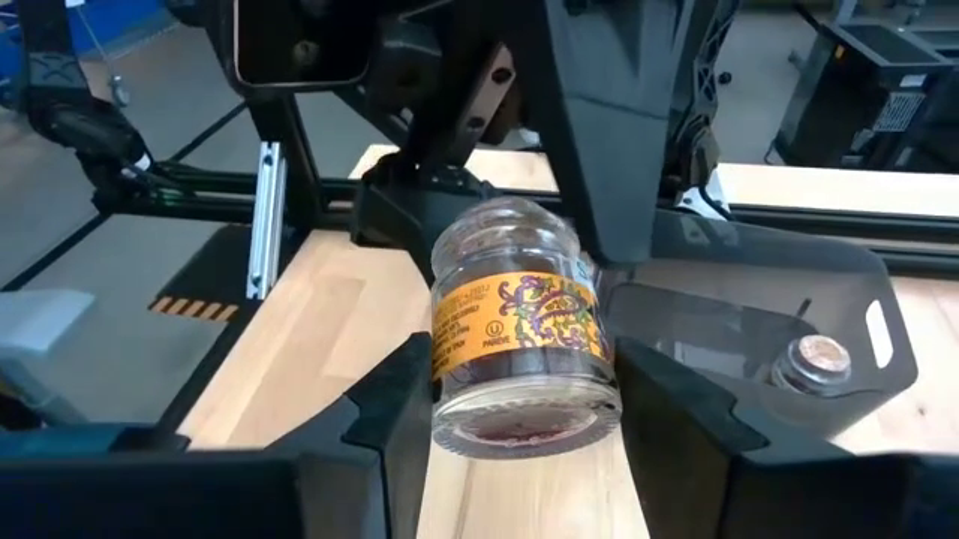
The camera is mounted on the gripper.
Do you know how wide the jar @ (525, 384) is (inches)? It measures about 1.5 inches.
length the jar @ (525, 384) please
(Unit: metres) 0.063 metres end to end.
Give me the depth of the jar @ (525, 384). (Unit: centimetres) 9.1 centimetres or so.
